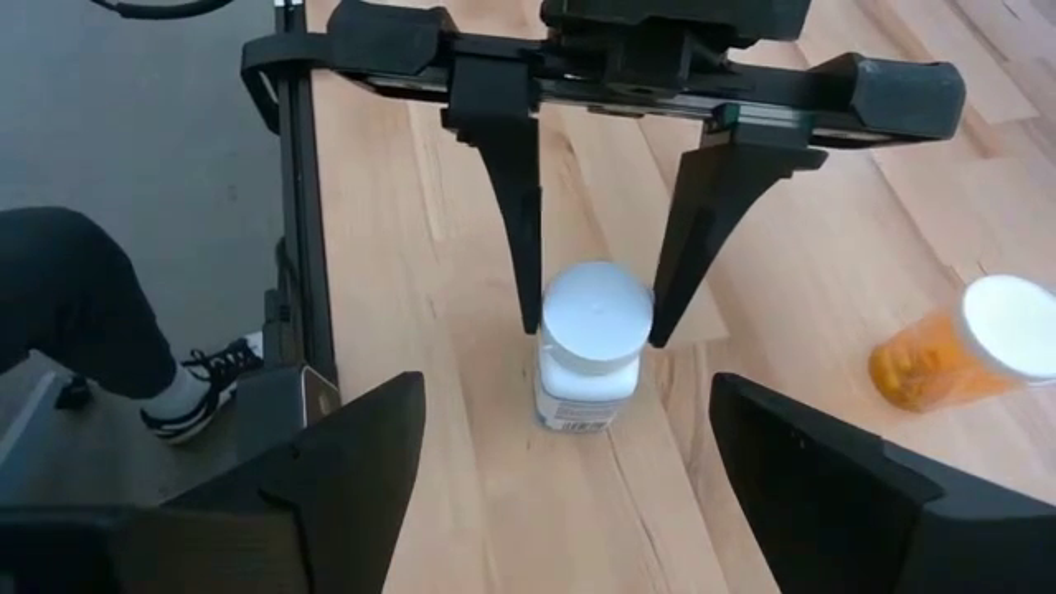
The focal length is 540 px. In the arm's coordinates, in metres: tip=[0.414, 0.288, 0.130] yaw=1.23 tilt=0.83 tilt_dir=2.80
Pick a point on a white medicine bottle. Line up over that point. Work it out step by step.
White medicine bottle: pixel (596, 299)
Spot straight below the gripper: (548, 488)
Error right in the picture ≈ 0.014 m
Error up in the picture ≈ 0.051 m
Picture right, in the arm's axes = (cos(yaw), sin(yaw)) = (cos(1.23), sin(1.23)) = (0.334, 0.942)
Picture up, in the arm's axes = (-sin(yaw), cos(yaw)) = (-0.942, 0.334)
Move = error right × picture right + error up × picture up = 0.014 × (0.334, 0.942) + 0.051 × (-0.942, 0.334) = (-0.043, 0.030) m
Goal = tip + move = (0.414, 0.288) + (-0.043, 0.030) = (0.371, 0.318) m
Length of the move = √((-0.043)² + 0.030²) = 0.052 m
Lined up before the move (within 0.02 m)? 0.052 ≥ 0.02, so no
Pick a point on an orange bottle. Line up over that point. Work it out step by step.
Orange bottle: pixel (974, 353)
Spot straight below the gripper: (548, 488)
Error right in the picture ≈ 0.165 m
Error up in the picture ≈ 0.044 m
Picture right, in the arm's axes = (cos(yaw), sin(yaw)) = (cos(1.23), sin(1.23)) = (0.334, 0.942)
Picture up, in the arm's axes = (-sin(yaw), cos(yaw)) = (-0.942, 0.334)
Move = error right × picture right + error up × picture up = 0.165 × (0.334, 0.942) + 0.044 × (-0.942, 0.334) = (0.014, 0.170) m
Goal = tip + move = (0.414, 0.288) + (0.014, 0.170) = (0.428, 0.458) m
Length of the move = √(0.014² + 0.170²) = 0.171 m
Lined up before the move (within 0.02 m)? 0.171 ≥ 0.02, so no
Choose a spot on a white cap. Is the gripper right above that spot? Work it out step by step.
White cap: pixel (1007, 306)
Spot straight below the gripper: (548, 488)
Error right in the picture ≈ 0.182 m
Error up in the picture ≈ 0.062 m
Picture right, in the arm's axes = (cos(yaw), sin(yaw)) = (cos(1.23), sin(1.23)) = (0.334, 0.942)
Picture up, in the arm's axes = (-sin(yaw), cos(yaw)) = (-0.942, 0.334)
Move = error right × picture right + error up × picture up = 0.182 × (0.334, 0.942) + 0.062 × (-0.942, 0.334) = (0.002, 0.192) m
Goal = tip + move = (0.414, 0.288) + (0.002, 0.192) = (0.416, 0.480) m
Length of the move = √(0.002² + 0.192²) = 0.192 m
Lined up (within 0.02 m)? 0.192 ≥ 0.02, so no
